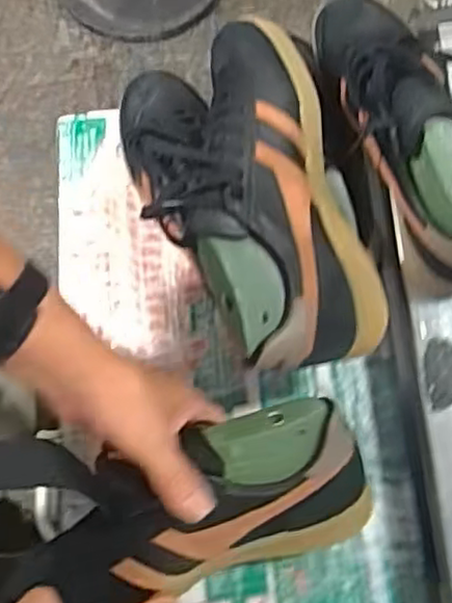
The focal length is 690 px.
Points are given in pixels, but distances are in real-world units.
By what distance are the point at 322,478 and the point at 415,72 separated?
0.32 m

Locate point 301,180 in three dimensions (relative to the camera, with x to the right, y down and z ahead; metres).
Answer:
(0.058, -0.093, 0.520)

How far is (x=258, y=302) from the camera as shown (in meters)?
0.50

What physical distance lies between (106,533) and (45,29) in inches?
50.01

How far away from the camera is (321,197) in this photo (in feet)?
1.73

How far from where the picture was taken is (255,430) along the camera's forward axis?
548 mm

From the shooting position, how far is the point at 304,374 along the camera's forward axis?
2.192ft

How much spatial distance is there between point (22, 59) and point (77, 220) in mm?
1005

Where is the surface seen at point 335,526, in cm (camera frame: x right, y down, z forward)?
(8.9, 17.6, 57.2)

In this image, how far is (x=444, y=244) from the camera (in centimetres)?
50.5

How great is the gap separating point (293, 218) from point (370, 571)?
0.32 m

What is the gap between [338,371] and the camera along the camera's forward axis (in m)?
0.66

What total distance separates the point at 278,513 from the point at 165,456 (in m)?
0.11

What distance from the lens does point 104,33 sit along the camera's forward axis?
152.9cm

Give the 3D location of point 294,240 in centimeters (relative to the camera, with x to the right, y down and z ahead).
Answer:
(5.1, -4.5, 50.1)

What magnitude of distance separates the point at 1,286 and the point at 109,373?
3.76 inches

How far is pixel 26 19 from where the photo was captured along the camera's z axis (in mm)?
1582

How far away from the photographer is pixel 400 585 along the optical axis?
618 mm
